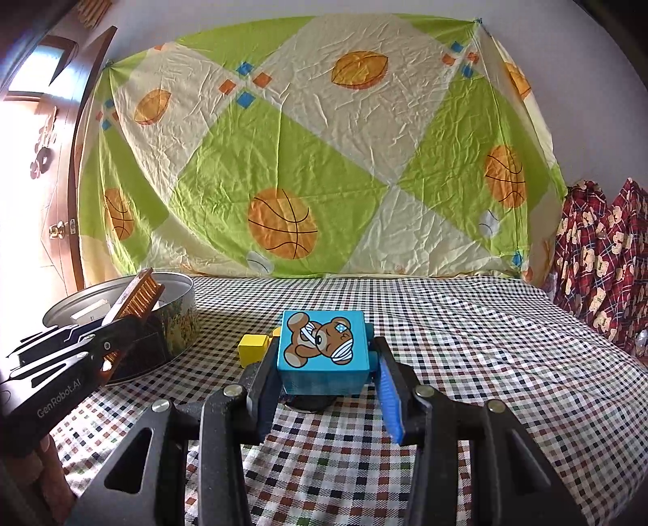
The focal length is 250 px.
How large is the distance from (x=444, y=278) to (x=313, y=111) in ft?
1.56

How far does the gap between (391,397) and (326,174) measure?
48.9 centimetres

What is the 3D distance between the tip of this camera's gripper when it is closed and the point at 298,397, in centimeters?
8.3

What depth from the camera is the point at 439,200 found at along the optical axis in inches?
19.34

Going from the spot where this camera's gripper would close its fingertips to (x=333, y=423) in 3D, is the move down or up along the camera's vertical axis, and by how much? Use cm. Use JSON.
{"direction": "down", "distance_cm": 7.6}

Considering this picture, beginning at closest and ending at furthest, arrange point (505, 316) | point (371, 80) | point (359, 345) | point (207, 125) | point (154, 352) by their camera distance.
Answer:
1. point (359, 345)
2. point (154, 352)
3. point (505, 316)
4. point (371, 80)
5. point (207, 125)

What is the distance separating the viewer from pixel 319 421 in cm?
17.3

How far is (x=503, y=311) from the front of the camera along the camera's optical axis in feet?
1.15

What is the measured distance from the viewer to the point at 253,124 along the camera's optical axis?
0.46 m

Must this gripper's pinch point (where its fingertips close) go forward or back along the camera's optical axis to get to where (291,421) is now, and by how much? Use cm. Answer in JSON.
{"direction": "forward", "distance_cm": 4.3}

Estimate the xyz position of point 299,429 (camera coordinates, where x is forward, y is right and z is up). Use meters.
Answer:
(0.164, -0.021, -0.115)

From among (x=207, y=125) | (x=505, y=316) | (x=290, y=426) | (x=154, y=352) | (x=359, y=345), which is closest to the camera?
(x=359, y=345)

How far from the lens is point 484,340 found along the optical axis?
26.8 centimetres

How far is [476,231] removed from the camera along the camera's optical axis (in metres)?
0.50

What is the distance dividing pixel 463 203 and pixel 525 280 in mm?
264

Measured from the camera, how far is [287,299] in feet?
1.48

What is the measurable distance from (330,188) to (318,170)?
4.7cm

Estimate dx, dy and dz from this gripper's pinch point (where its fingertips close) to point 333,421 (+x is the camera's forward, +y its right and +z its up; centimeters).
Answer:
(4.4, 0.4, -7.6)

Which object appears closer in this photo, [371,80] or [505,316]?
[505,316]

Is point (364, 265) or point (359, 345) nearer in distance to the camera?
point (359, 345)

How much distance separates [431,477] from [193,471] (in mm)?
157

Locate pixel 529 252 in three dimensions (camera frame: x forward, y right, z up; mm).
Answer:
(471, 510, 66)

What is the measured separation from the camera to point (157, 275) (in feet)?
1.26

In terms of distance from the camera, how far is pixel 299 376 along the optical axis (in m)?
0.09

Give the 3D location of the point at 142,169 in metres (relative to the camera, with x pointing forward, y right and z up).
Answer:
(0.500, -0.513, 0.305)

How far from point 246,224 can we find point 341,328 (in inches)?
18.91

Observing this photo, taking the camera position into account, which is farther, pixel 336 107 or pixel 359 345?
pixel 336 107
